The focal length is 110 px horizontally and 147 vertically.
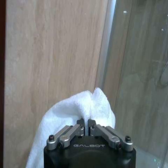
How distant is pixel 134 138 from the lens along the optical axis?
591 mm

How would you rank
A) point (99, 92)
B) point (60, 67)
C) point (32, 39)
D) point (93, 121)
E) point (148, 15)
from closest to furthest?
point (93, 121) → point (99, 92) → point (32, 39) → point (60, 67) → point (148, 15)

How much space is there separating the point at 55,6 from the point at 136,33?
426mm

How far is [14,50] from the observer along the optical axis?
0.24 metres

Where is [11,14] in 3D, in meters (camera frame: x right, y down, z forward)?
(-0.146, -0.106, 0.225)

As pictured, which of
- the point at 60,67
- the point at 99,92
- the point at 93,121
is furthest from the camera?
the point at 60,67

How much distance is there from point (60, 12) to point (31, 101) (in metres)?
0.21

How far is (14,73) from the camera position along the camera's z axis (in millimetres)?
253

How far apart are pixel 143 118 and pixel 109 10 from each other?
0.44 m

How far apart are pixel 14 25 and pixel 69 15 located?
7.03 inches

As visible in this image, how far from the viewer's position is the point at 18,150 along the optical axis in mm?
304

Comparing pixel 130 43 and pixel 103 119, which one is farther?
pixel 130 43

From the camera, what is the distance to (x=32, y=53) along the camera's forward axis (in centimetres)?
28.1

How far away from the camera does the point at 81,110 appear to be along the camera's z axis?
19.3cm

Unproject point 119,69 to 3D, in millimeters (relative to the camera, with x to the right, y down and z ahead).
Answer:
(188, -59, 609)

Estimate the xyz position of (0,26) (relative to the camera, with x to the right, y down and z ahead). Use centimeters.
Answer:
(-14.7, -7.6, 19.3)

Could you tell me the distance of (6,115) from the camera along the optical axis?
257 millimetres

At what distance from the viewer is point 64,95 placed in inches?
16.85

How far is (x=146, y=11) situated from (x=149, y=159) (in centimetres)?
54.0

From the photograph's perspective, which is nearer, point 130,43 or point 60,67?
point 60,67

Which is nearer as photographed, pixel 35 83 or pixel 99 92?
pixel 99 92

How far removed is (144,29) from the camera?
1.821ft

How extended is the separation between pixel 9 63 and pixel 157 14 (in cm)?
61.3
